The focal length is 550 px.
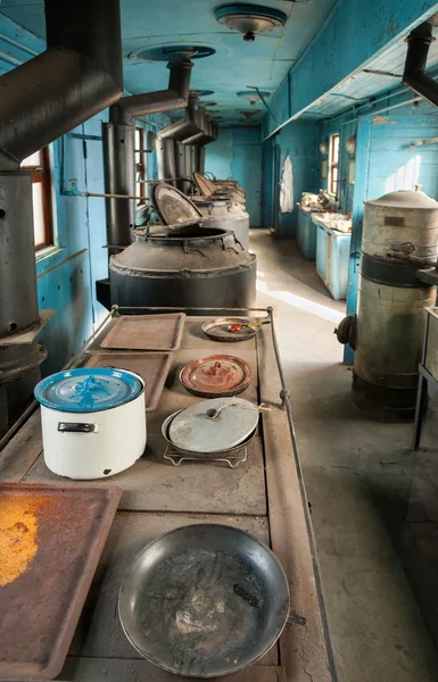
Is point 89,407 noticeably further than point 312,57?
No

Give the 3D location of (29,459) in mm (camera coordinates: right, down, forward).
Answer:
(-704, 440, 2045)

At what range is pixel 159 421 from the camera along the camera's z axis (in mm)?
2361

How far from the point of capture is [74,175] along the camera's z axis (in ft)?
19.7

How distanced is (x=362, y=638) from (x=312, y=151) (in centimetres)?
1265

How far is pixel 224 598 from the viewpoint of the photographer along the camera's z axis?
4.69ft

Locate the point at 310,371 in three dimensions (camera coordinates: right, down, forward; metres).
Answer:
(1.00, 0.33, 6.07)

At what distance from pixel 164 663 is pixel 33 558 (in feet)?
1.65

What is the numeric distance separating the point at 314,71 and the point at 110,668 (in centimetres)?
519

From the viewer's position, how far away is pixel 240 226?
26.6 ft

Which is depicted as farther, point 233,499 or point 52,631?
point 233,499

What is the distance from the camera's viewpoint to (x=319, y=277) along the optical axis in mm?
10367

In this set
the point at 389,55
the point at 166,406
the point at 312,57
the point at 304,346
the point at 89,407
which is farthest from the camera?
the point at 304,346

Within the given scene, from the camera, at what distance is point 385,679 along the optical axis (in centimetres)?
244

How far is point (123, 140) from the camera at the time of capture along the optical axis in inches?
227

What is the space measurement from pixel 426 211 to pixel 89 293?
159 inches

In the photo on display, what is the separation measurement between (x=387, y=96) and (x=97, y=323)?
15.0 feet

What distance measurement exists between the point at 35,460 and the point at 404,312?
3565mm

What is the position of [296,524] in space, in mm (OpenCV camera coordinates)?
(242, 574, 1724)

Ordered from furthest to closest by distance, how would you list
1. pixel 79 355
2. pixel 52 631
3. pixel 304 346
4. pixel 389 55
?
1. pixel 304 346
2. pixel 389 55
3. pixel 79 355
4. pixel 52 631

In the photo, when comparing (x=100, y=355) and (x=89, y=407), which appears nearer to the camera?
(x=89, y=407)

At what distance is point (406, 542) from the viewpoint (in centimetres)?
331

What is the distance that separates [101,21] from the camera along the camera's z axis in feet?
10.1
